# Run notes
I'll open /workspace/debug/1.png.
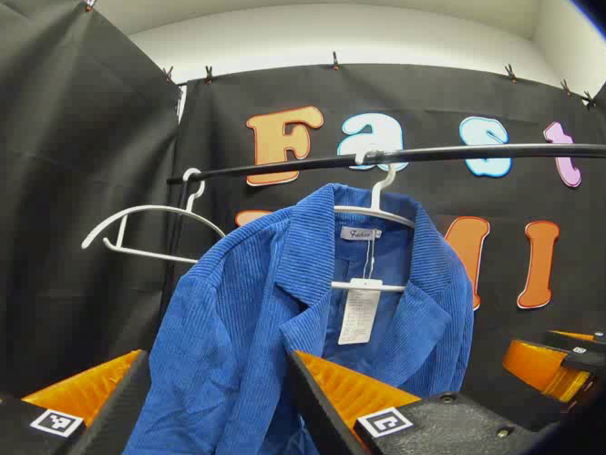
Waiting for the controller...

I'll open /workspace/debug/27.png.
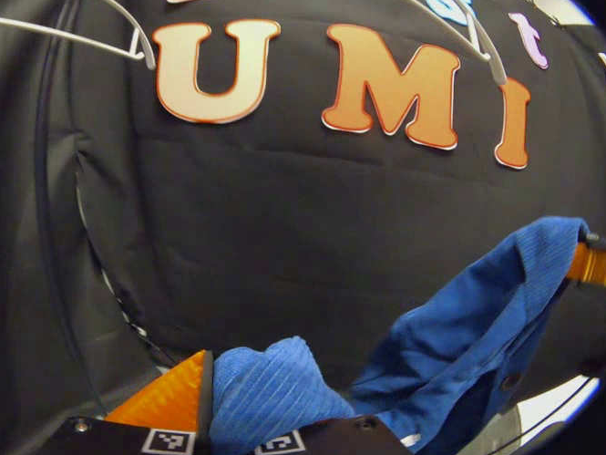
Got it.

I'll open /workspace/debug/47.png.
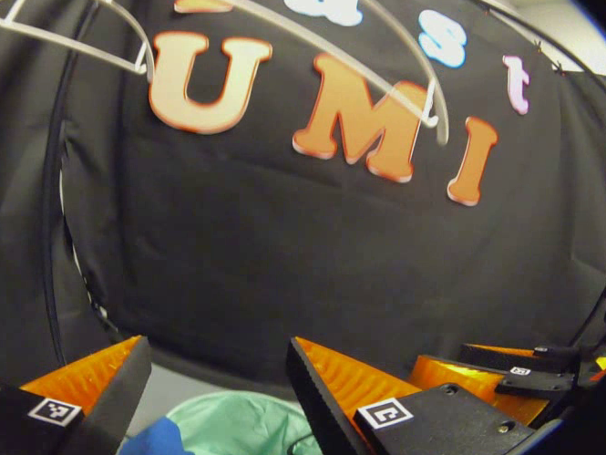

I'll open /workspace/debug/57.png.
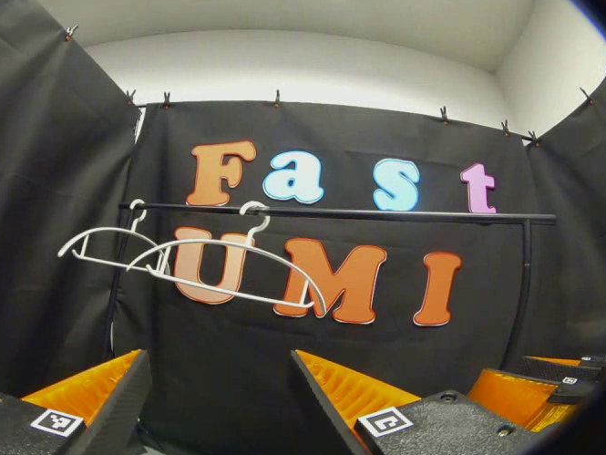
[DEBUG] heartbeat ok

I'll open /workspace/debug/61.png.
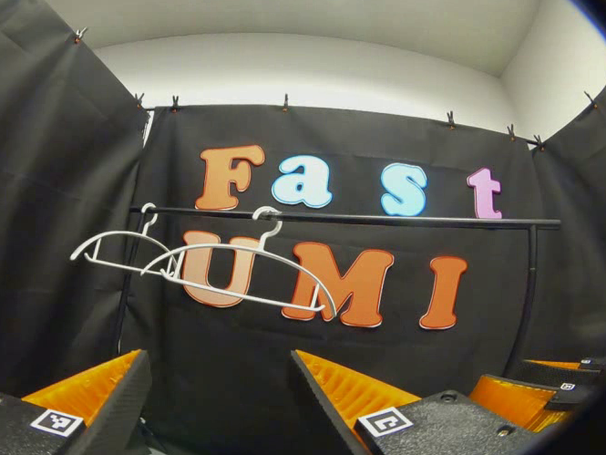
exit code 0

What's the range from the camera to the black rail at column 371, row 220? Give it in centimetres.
49.4
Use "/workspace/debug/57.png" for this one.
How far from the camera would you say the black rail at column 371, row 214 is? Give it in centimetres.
47.5
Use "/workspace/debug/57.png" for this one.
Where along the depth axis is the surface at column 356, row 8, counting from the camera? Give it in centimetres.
172.6
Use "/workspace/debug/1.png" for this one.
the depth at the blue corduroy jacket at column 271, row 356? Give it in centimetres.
26.2
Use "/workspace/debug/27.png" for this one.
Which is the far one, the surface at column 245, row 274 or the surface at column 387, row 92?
surface at column 245, row 274
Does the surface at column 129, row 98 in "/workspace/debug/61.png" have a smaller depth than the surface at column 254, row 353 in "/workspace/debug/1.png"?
no
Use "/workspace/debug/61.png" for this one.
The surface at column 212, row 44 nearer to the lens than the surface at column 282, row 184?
no
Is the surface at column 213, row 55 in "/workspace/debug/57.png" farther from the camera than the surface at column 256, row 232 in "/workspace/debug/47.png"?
yes
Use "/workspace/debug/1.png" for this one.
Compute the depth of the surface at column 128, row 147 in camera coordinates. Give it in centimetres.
81.0
